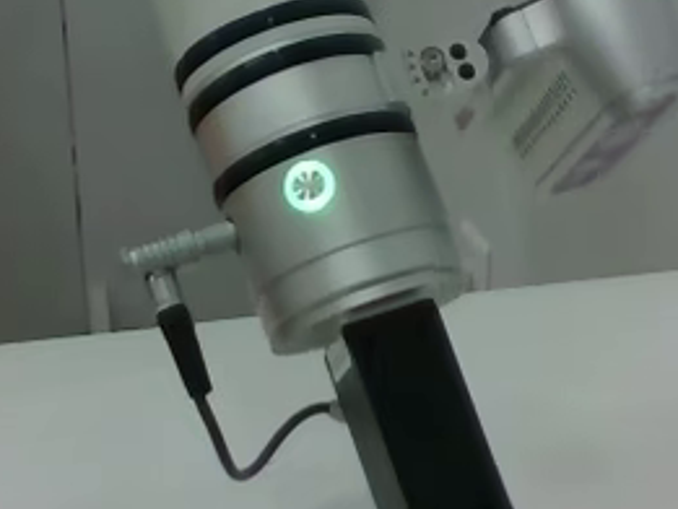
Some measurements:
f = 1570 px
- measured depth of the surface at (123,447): 684 mm
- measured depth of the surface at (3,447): 680 mm
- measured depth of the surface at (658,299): 851 mm
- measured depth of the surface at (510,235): 1515 mm
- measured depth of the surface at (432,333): 403 mm
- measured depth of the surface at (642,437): 709 mm
